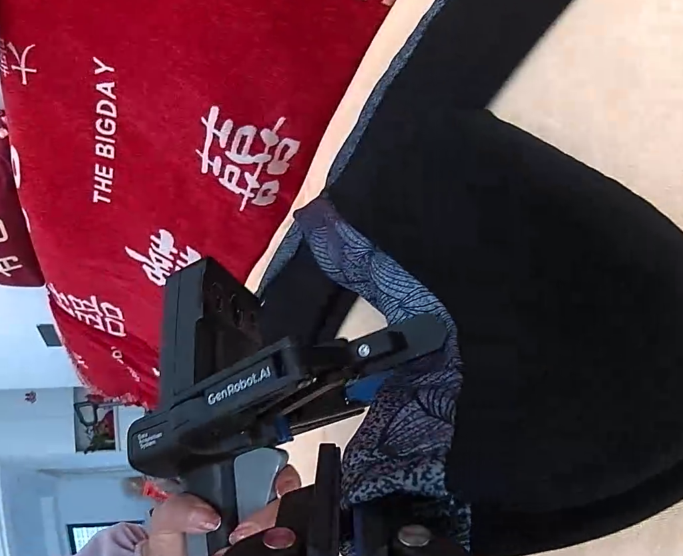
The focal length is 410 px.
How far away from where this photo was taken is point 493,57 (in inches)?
9.36

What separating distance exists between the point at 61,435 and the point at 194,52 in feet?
12.194

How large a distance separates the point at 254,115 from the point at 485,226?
35.5cm

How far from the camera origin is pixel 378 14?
36.1 centimetres

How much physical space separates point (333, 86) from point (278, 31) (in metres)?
0.095

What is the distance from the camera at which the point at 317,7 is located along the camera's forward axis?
0.351 metres

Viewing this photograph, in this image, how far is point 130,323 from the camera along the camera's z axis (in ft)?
3.412

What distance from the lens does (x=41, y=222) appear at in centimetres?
69.0

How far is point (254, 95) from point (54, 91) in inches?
12.75

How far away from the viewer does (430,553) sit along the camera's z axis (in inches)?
2.45

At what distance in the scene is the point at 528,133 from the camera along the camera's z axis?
21.3 centimetres

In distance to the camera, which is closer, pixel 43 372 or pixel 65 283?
pixel 65 283

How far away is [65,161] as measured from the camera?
0.573 m

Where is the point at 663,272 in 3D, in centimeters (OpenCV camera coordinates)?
(13.5, -0.9, 13.5)

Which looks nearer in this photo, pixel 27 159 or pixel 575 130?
pixel 575 130

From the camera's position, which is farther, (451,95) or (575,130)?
(451,95)

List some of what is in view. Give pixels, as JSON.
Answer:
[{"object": "waistband", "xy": [418, 418]}]

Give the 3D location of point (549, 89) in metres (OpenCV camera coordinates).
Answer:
(0.119, -0.116, 0.203)
